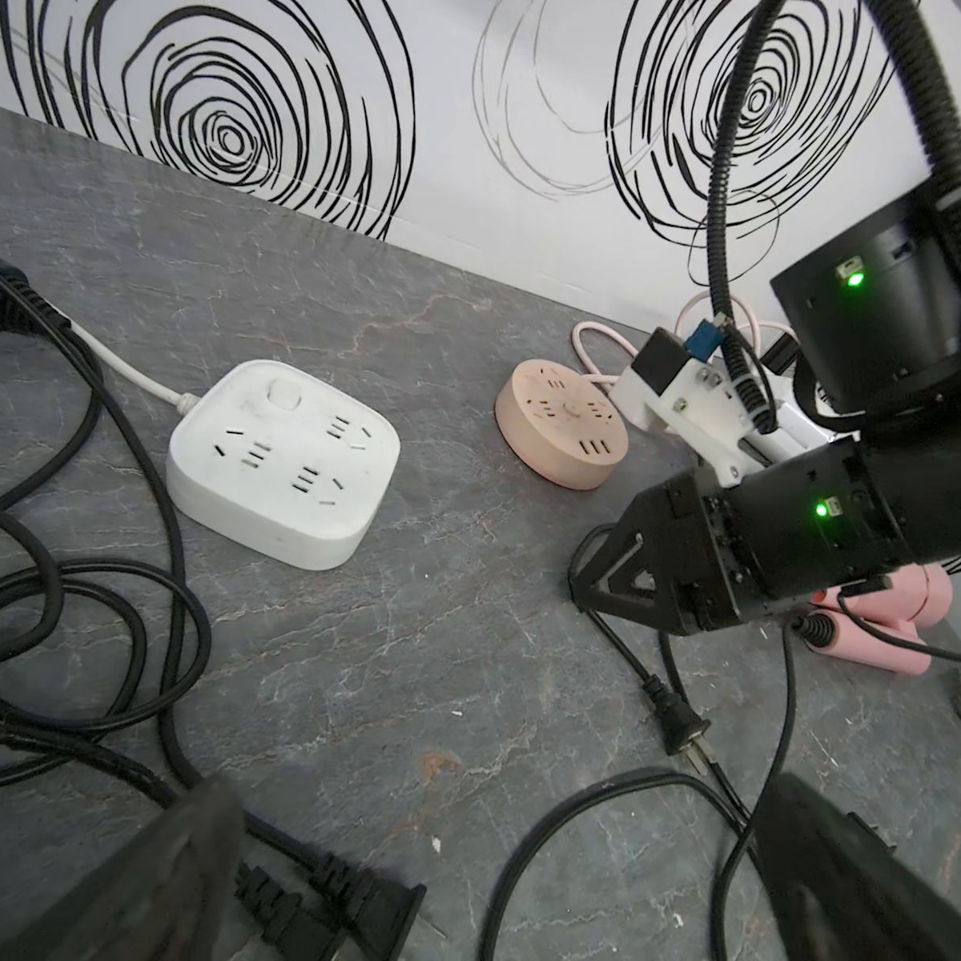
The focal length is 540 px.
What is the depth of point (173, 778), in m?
0.195
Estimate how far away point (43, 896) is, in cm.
16.3
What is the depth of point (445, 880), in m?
0.218
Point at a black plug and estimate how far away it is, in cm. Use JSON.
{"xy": [372, 902], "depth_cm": 19.0}
